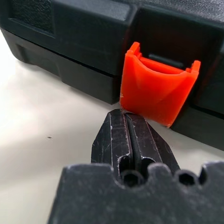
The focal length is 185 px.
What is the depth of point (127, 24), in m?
0.067
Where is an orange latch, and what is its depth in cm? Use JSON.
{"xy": [159, 90], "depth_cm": 6.9}
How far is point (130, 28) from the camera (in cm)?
6.8
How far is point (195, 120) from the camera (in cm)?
8.5
